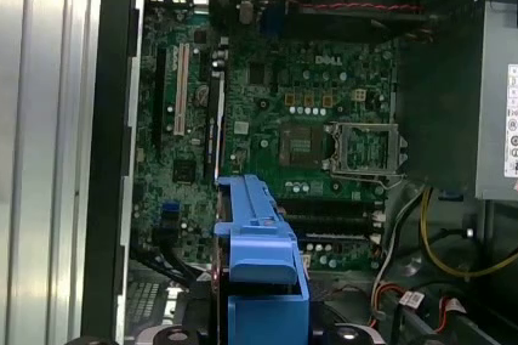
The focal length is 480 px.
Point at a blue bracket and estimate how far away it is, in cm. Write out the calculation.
Location: (269, 317)
Edge pixels: (230, 290), (306, 284)
Span in the image = sqrt((306 - 230)**2 + (290 - 284)**2) = 76 px
True span ~ 2.1 cm
Depth = focal length * true span / span in the image = 480 * 2.1 / 76 = 13.3 cm
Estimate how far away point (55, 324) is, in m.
0.471
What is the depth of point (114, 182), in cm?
30.2
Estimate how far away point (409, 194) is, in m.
0.474
